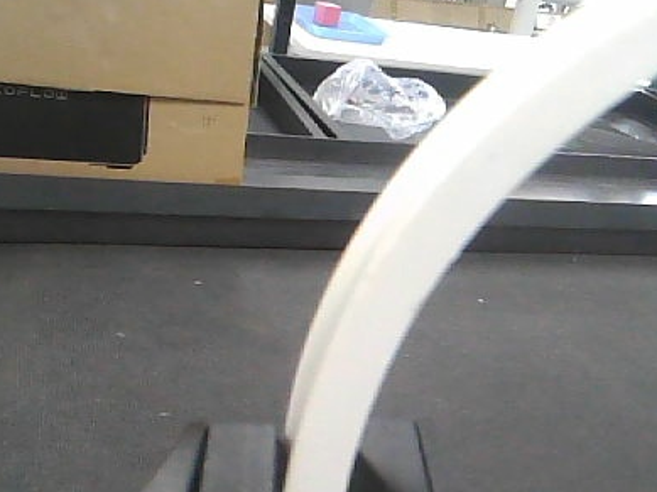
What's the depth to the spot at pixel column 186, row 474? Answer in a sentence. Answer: In camera coordinates, the spot at pixel column 186, row 474 has a depth of 10.0 centimetres.
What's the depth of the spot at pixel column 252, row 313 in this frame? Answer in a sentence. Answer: As far as I can tell, the spot at pixel column 252, row 313 is 80.7 centimetres from the camera.
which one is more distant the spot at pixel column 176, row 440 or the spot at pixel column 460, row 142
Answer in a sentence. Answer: Of the spot at pixel column 176, row 440 and the spot at pixel column 460, row 142, the one sitting further away is the spot at pixel column 176, row 440.
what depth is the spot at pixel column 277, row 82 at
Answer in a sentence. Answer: The spot at pixel column 277, row 82 appears at a camera distance of 170.0 centimetres.
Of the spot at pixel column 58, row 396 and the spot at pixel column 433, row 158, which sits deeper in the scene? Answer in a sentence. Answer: Checking the spot at pixel column 58, row 396 against the spot at pixel column 433, row 158, the farther from the camera turns out to be the spot at pixel column 58, row 396.
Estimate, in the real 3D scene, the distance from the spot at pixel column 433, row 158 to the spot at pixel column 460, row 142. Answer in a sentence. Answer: In the real scene, the spot at pixel column 433, row 158 and the spot at pixel column 460, row 142 are separated by 0.3 centimetres, point to point.
